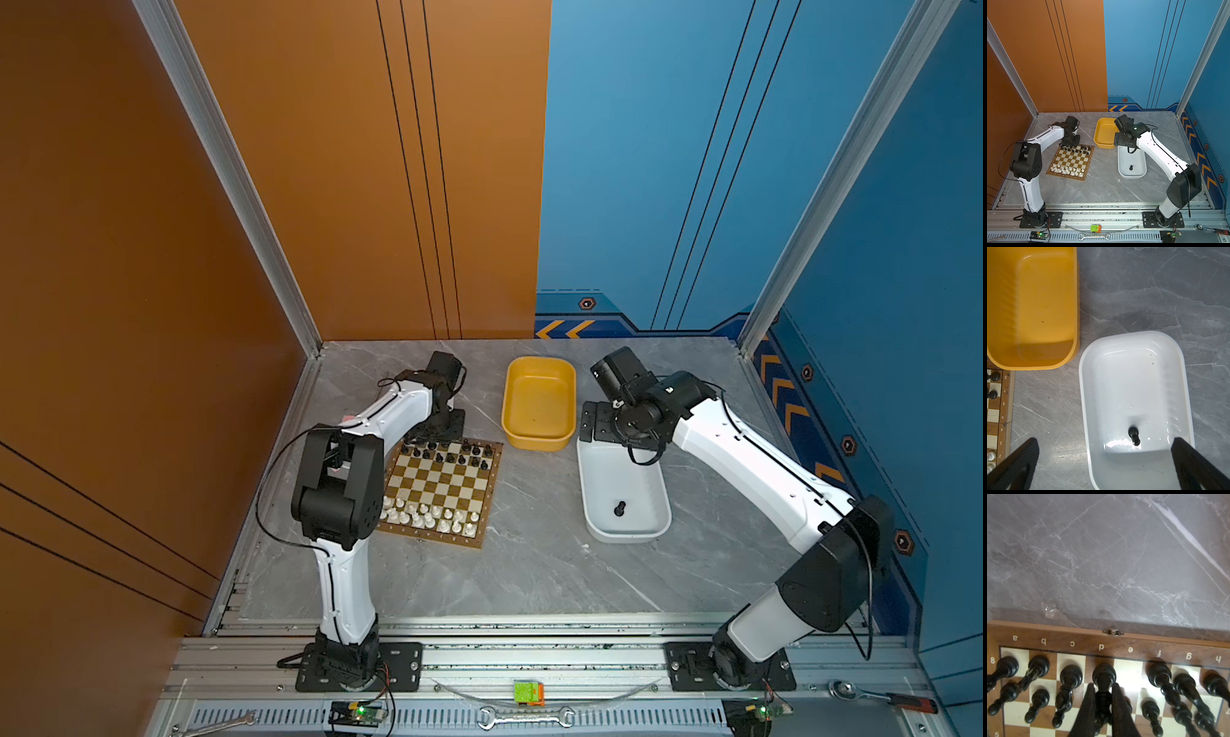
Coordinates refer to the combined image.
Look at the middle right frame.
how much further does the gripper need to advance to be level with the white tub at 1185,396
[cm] 10.3 cm
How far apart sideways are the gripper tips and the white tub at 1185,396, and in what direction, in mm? right: 124 mm
